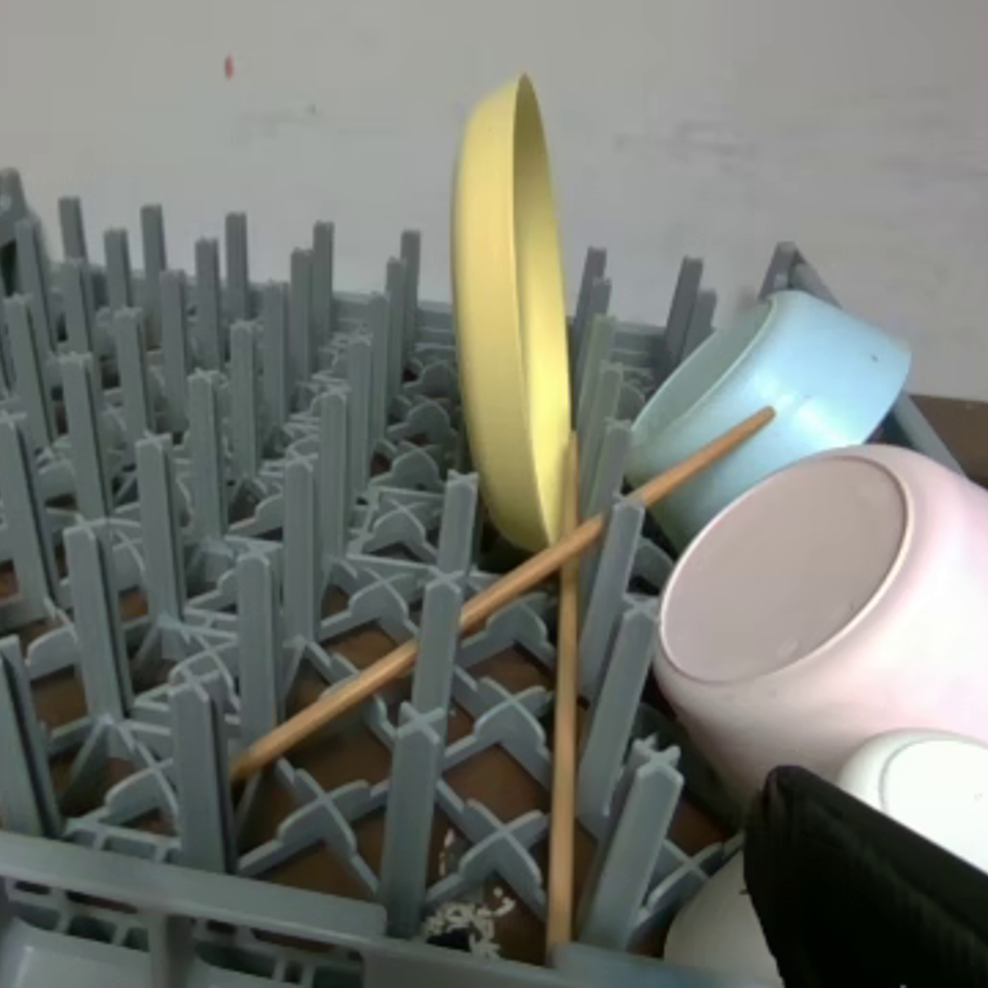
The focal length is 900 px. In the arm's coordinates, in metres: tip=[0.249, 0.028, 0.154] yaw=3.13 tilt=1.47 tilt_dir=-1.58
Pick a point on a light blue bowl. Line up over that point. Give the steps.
Light blue bowl: pixel (802, 358)
Going straight down, the gripper lands: below the picture
Offset right in the picture ≈ 0.156 m
Offset up in the picture ≈ 0.231 m
Picture right, in the arm's axes = (cos(yaw), sin(yaw)) = (cos(3.13), sin(3.13)) = (-1.000, 0.012)
Picture up, in the arm's axes = (-sin(yaw), cos(yaw)) = (-0.012, -1.000)
Move = offset right * picture right + offset up * picture up = 0.156 * (-1.000, 0.012) + 0.231 * (-0.012, -1.000) = (-0.159, -0.229) m
Target = tip + move = (0.249, 0.028) + (-0.159, -0.229) = (0.090, -0.201) m
Length of the move = sqrt((-0.159)^2 + (-0.229)^2) = 0.279 m
Lined up to begin with (within 0.02 m)? 0.279 >= 0.02, so no
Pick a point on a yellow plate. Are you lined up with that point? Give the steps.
Yellow plate: pixel (509, 300)
Going straight down, the gripper lands: below the picture
Offset right in the picture ≈ 0.043 m
Offset up in the picture ≈ 0.192 m
Picture right, in the arm's axes = (cos(yaw), sin(yaw)) = (cos(3.13), sin(3.13)) = (-1.000, 0.012)
Picture up, in the arm's axes = (-sin(yaw), cos(yaw)) = (-0.012, -1.000)
Move = offset right * picture right + offset up * picture up = 0.043 * (-1.000, 0.012) + 0.192 * (-0.012, -1.000) = (-0.045, -0.191) m
Target = tip + move = (0.249, 0.028) + (-0.045, -0.191) = (0.204, -0.163) m
Length of the move = sqrt((-0.045)^2 + (-0.191)^2) = 0.196 m
Lined up (within 0.02 m)? 0.196 >= 0.02, so no
